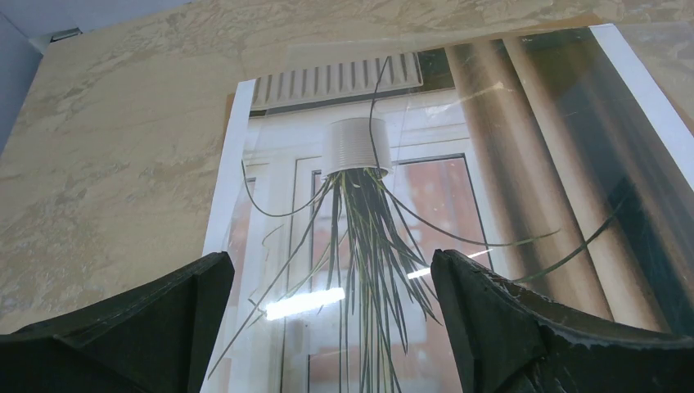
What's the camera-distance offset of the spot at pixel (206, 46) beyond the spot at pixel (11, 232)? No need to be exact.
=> 8 cm
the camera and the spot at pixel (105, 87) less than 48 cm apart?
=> Yes
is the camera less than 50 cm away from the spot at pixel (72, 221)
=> Yes
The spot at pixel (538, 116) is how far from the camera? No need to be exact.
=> 23 cm
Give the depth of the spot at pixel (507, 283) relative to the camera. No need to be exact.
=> 10 cm
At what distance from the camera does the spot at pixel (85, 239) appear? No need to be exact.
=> 24 cm
